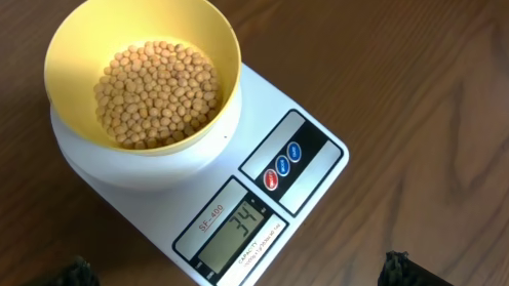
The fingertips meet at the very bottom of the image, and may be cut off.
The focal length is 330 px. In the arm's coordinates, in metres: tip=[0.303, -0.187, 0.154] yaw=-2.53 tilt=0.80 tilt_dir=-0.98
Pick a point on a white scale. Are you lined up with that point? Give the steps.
White scale: pixel (269, 98)
Spot straight below the gripper: (234, 279)
Error right in the image ≈ 0.025 m
Error up in the image ≈ 0.136 m
Image right, in the arm's axes = (cos(yaw), sin(yaw)) = (cos(-2.53), sin(-2.53)) = (-0.819, -0.574)
Image up, in the arm's axes = (-sin(yaw), cos(yaw)) = (0.574, -0.819)
Move = error right × image right + error up × image up = 0.025 × (-0.819, -0.574) + 0.136 × (0.574, -0.819) = (0.058, -0.126) m
Goal = tip + move = (0.303, -0.187) + (0.058, -0.126) = (0.361, -0.313) m
Distance to move = √(0.058² + (-0.126)²) = 0.139 m
Lined up (within 0.02 m)? 0.139 ≥ 0.02, so no
